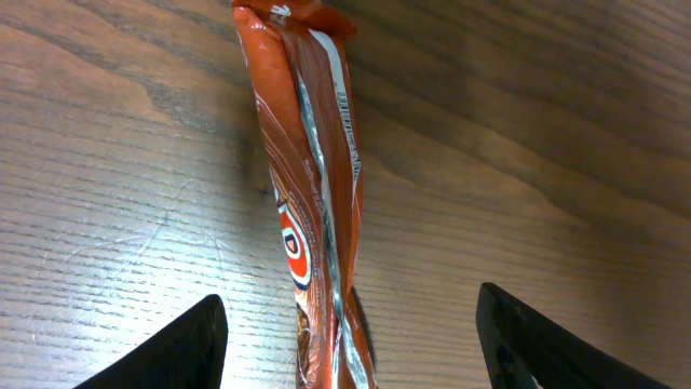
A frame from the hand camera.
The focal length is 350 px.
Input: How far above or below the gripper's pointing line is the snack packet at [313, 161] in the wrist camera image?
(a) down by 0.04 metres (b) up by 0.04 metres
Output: b
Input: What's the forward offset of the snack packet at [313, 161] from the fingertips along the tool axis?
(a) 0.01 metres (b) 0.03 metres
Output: b
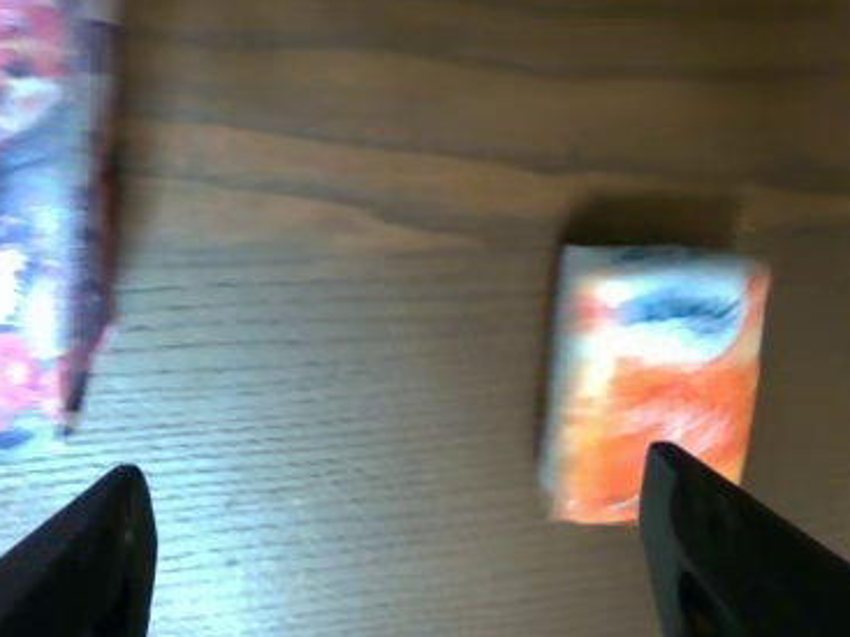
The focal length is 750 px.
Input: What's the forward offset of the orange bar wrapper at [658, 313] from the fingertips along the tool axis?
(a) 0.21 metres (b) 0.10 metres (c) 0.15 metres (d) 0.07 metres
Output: b
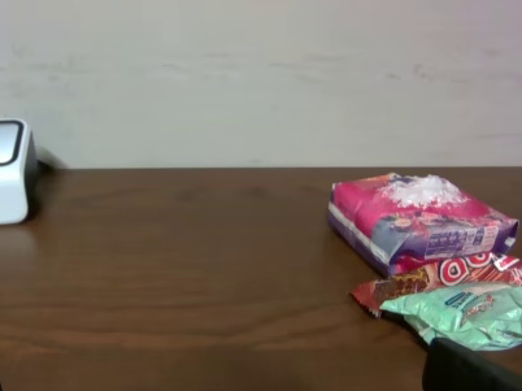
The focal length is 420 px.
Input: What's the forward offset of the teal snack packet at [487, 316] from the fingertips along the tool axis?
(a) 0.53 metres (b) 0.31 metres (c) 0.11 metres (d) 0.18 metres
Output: d
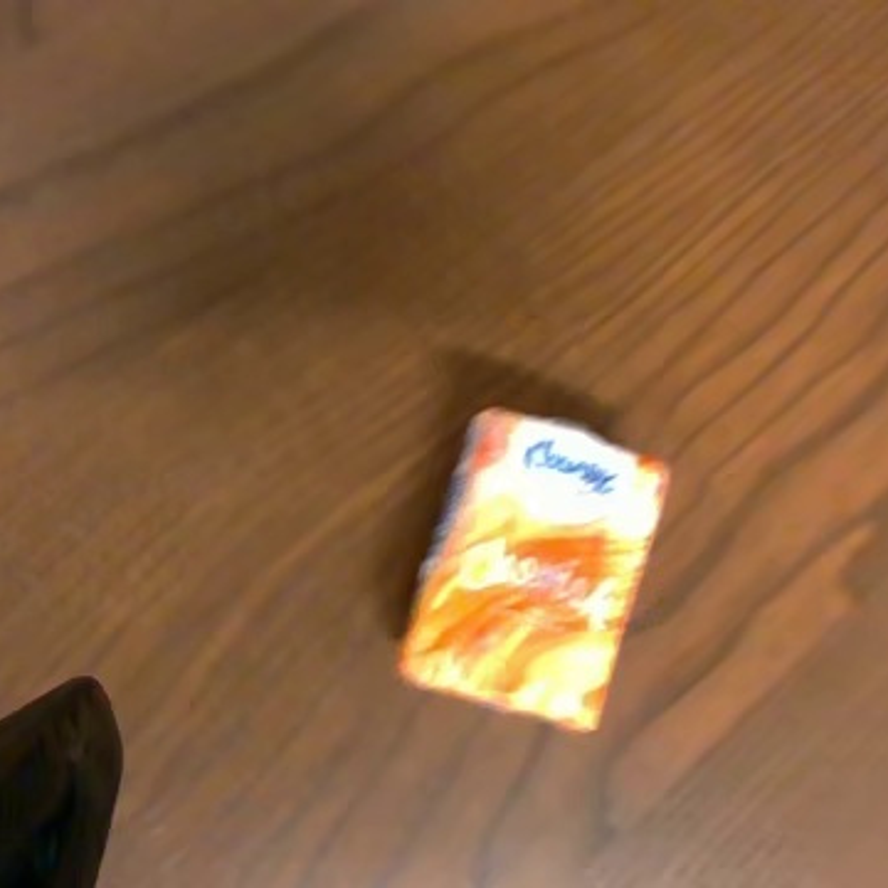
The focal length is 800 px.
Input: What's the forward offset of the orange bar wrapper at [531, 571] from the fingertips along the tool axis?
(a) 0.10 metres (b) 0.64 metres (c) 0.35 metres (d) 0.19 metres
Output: a
